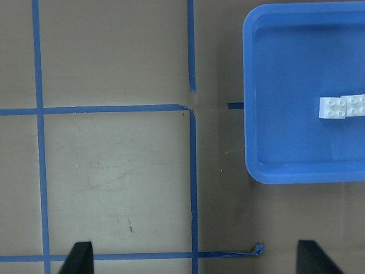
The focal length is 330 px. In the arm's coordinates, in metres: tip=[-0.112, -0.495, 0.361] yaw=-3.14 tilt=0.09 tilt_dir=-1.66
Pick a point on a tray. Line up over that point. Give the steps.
Tray: pixel (298, 59)
Going straight down, the gripper lands at: (178, 156)
Offset right in the image ≈ 0.190 m
Offset up in the image ≈ 0.149 m
Image right, in the arm's axes = (cos(yaw), sin(yaw)) = (cos(-3.14), sin(-3.14)) = (-1.000, -0.002)
Image up, in the arm's axes = (-sin(yaw), cos(yaw)) = (0.002, -1.000)
Move = offset right × image right + offset up × image up = 0.190 × (-1.000, -0.002) + 0.149 × (0.002, -1.000) = (-0.190, -0.149) m
Goal = tip + move = (-0.112, -0.495) + (-0.190, -0.149) = (-0.302, -0.644) m
Distance to move = √((-0.190)² + (-0.149)²) = 0.241 m
Lined up before the move (within 0.02 m)? 0.241 ≥ 0.02, so no
